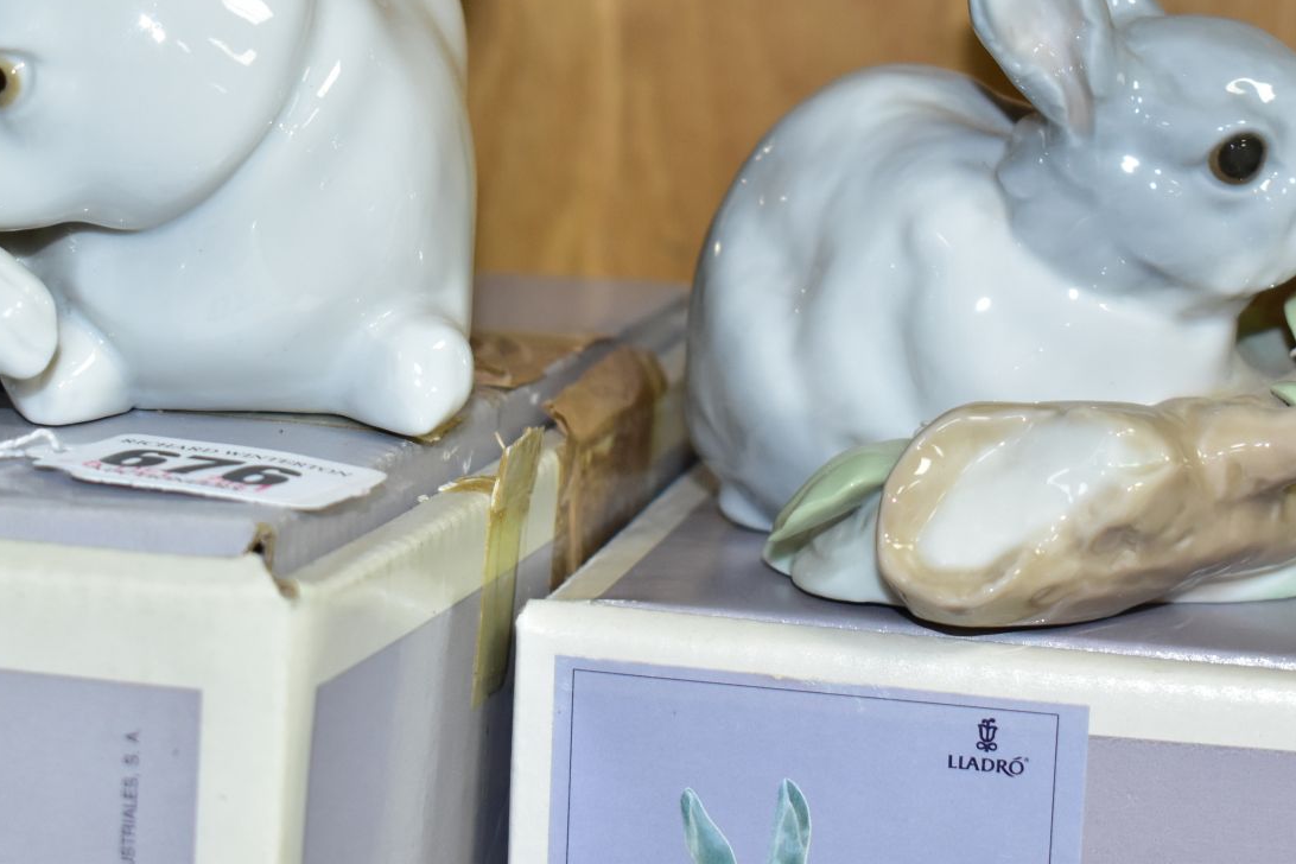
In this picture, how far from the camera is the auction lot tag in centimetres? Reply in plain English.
I'd estimate 44.6 cm.
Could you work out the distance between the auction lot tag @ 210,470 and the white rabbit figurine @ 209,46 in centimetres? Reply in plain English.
I get 6.1 cm.
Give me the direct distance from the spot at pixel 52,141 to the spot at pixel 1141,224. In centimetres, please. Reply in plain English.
They're about 15.8 cm apart.
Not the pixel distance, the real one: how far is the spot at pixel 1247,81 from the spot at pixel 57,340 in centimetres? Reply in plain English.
I'd say 18.0 cm.
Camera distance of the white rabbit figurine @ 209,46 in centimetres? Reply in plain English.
I'd estimate 45.3 cm.
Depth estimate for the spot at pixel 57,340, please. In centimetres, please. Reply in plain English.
The camera is 46.8 cm from the spot at pixel 57,340.
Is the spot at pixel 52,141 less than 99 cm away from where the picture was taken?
yes
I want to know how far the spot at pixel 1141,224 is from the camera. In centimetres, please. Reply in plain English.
46.0 cm, roughly.
